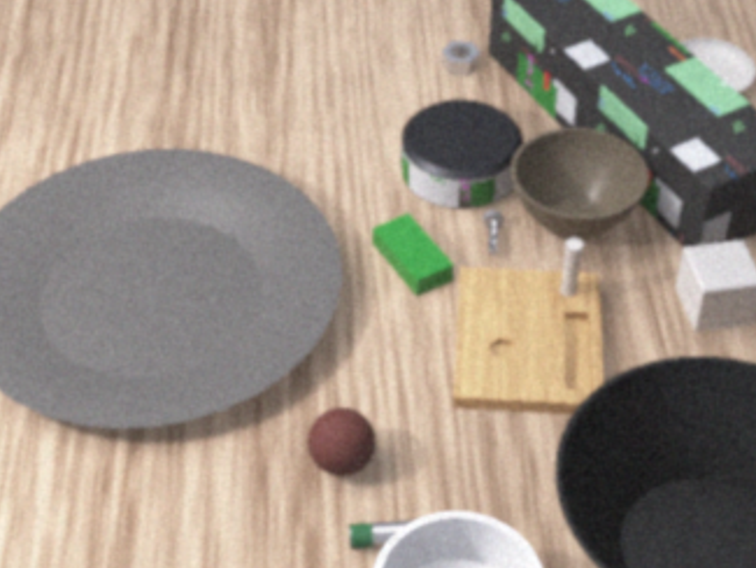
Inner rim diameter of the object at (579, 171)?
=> 85 millimetres.
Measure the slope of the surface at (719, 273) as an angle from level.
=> 0 degrees.
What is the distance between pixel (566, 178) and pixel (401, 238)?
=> 129 millimetres.
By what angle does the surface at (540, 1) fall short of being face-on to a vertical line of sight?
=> 0 degrees.
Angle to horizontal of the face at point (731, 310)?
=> 90 degrees.
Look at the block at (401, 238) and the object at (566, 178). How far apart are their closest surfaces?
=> 61 millimetres.
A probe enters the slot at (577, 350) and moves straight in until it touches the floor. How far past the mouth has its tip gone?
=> 7 millimetres.
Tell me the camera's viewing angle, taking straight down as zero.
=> 44 degrees.
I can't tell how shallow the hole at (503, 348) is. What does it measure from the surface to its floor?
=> 5 millimetres.
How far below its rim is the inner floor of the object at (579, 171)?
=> 44 millimetres.
